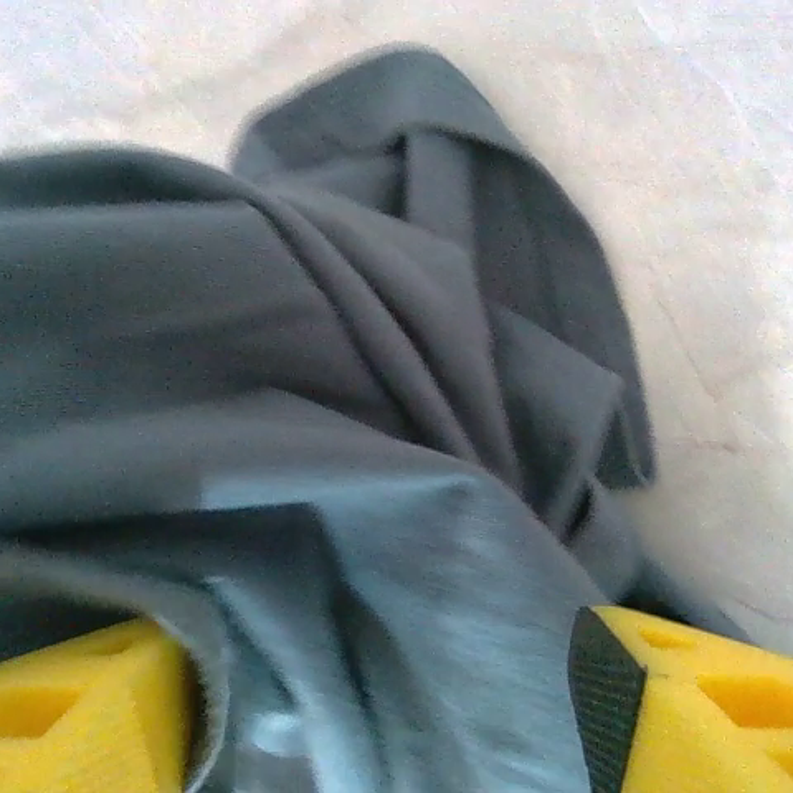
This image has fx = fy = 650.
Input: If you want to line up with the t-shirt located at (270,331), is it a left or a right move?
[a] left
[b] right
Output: a
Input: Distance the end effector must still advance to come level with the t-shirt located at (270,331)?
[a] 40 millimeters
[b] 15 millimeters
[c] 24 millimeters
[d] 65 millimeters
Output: a
